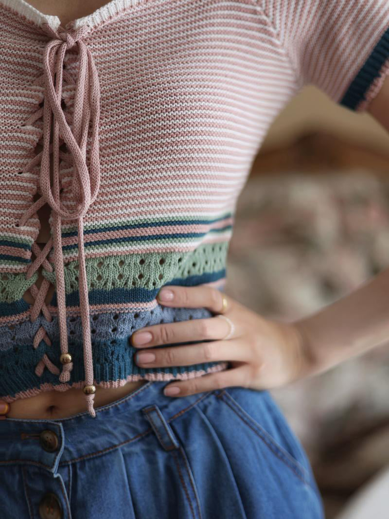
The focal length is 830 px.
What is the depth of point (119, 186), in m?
0.720
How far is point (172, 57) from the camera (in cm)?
72.9
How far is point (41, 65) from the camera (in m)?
0.732
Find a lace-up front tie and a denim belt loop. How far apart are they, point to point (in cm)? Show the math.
Lace-up front tie: pixel (78, 188), depth ≈ 71.1 cm
Denim belt loop: pixel (161, 427), depth ≈ 73.9 cm
Gap across the image ≈ 22.3 cm
Depth gap = 73.9 − 71.1 = 2.8 cm
Straight-line distance = √(gap across the image² + depth gap²) = √(22.3² + 2.8²) = 22.5 cm
